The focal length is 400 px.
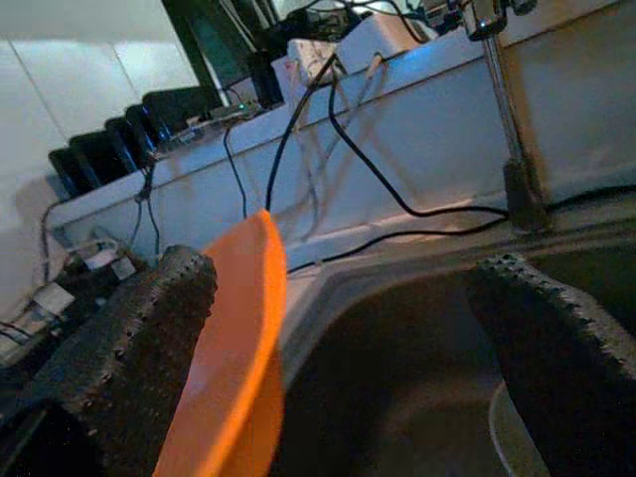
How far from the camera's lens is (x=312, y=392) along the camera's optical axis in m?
0.407

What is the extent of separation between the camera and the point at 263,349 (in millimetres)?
110

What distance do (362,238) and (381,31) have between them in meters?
0.275

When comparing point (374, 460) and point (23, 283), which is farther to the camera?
point (23, 283)

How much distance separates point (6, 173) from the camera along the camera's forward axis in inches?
31.63

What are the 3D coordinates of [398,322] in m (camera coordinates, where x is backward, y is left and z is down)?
(-0.488, -0.101, 0.110)

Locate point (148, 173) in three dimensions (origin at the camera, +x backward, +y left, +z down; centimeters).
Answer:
(-66.7, 28.3, -10.1)

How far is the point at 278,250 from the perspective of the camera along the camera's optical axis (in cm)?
16.1

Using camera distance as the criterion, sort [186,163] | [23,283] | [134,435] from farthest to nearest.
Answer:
[23,283]
[186,163]
[134,435]

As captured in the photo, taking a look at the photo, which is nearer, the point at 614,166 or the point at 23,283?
the point at 614,166

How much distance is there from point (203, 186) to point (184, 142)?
76 mm

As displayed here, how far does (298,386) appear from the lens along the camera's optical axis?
1.279 ft

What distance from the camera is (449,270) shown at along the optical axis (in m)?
0.458

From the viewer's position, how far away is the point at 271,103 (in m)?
0.586

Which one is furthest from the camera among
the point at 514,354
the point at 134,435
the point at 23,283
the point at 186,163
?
the point at 23,283

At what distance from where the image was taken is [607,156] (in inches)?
17.51

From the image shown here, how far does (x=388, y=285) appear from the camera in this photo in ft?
1.600

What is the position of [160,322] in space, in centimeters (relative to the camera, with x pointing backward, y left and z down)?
(-7.2, 2.8, 1.6)

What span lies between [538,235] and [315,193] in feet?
0.973

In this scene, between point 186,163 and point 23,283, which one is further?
point 23,283

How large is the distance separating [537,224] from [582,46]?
0.187 m

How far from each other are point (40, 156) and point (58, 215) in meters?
0.150

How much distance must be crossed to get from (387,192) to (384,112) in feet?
0.356
